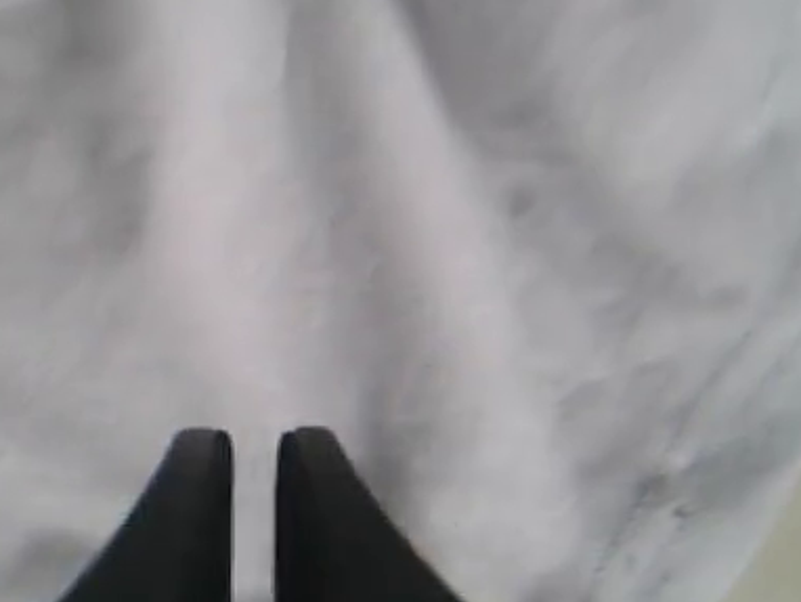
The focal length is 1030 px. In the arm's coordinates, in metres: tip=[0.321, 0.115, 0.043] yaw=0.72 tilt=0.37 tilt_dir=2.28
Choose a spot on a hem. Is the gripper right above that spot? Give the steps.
Hem: pixel (690, 542)
Going straight down, the gripper lands at: (239, 414)
Gap right in the picture ≈ 0.077 m
Gap up in the picture ≈ -0.021 m
Picture right, in the arm's axes = (cos(yaw), sin(yaw)) = (cos(0.72), sin(0.72)) = (0.752, 0.659)
Picture up, in the arm's axes = (-sin(yaw), cos(yaw)) = (-0.659, 0.752)
Move = gap right × picture right + gap up × picture up = 0.077 × (0.752, 0.659) + (-0.021) × (-0.659, 0.752) = (0.072, 0.035) m
Target = tip + move = (0.321, 0.115) + (0.072, 0.035) = (0.393, 0.150) m
Length of the move = √(0.072² + 0.035²) = 0.080 m
Lined up (within 0.02 m)? 0.080 ≥ 0.02, so no
